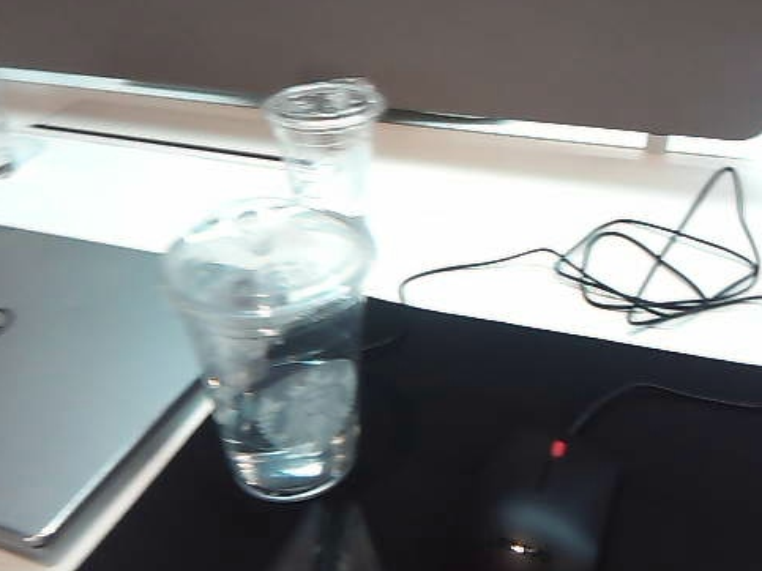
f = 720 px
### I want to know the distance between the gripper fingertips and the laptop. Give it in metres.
0.395

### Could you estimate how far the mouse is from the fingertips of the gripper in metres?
0.228

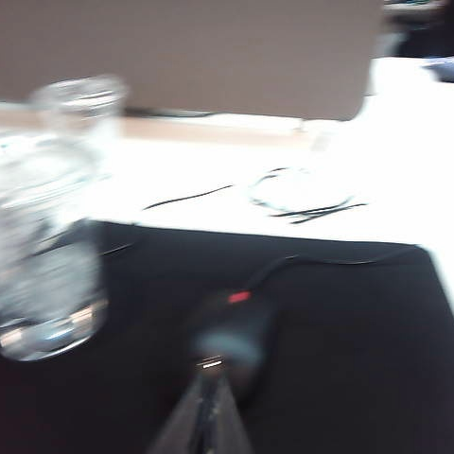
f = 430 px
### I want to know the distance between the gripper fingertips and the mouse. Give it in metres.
0.186

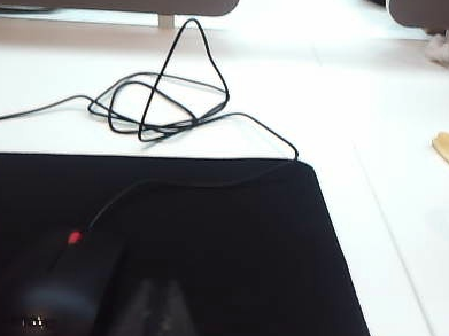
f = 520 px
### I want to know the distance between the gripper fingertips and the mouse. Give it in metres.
0.185

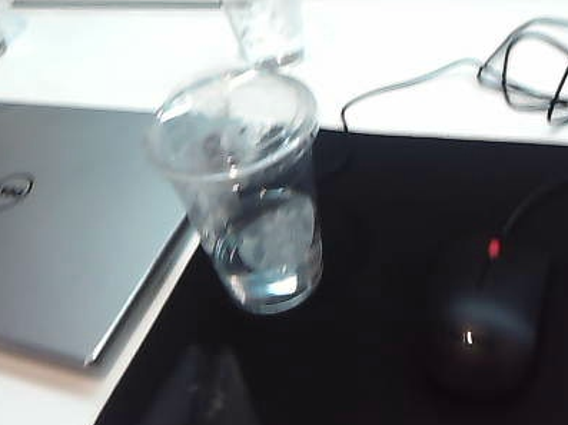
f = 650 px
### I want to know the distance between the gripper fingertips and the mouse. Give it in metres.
0.280

